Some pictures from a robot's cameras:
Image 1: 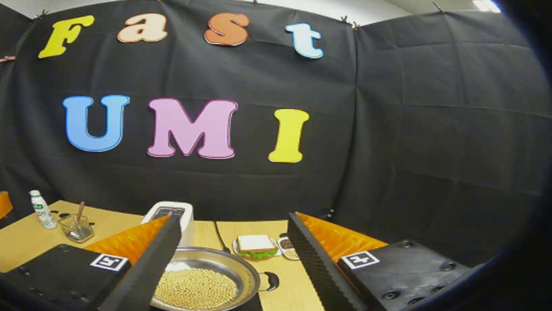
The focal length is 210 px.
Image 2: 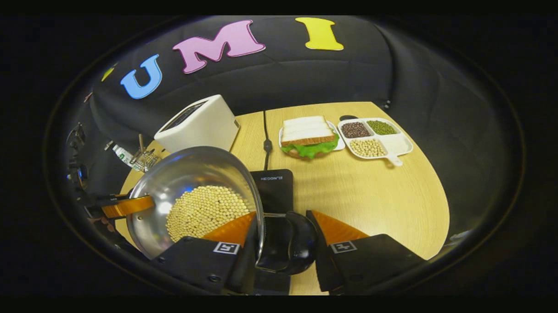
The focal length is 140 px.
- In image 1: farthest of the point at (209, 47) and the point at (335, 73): the point at (335, 73)
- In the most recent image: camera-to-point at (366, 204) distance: 6.9 inches
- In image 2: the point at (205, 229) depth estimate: 6.0 inches
